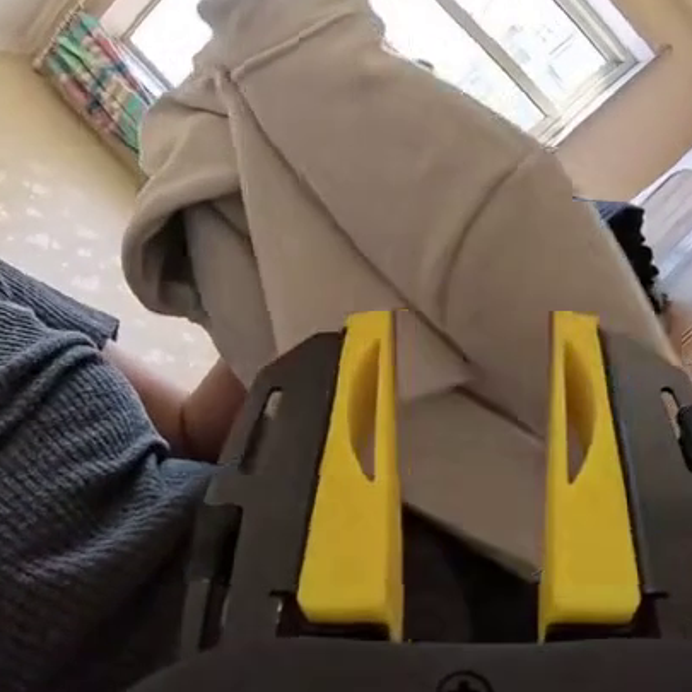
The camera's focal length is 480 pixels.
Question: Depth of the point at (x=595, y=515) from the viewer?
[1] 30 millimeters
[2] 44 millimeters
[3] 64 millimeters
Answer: [3]

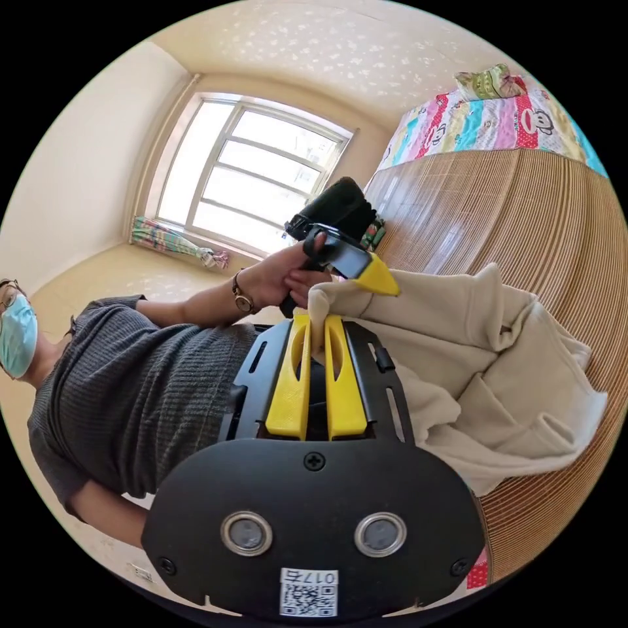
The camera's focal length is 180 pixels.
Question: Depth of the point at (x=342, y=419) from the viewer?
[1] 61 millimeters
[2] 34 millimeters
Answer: [1]

